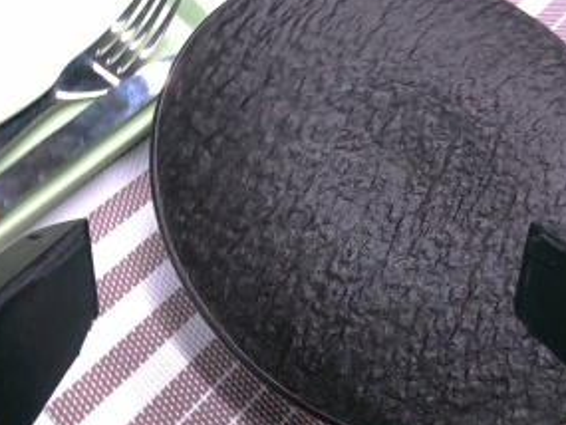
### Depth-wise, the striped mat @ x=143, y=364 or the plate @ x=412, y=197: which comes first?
the striped mat

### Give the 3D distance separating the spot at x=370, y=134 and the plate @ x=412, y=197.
3.3 cm

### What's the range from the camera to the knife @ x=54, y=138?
16.1 cm

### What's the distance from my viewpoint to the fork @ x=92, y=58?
18.0 cm

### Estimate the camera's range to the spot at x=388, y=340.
15.5 cm

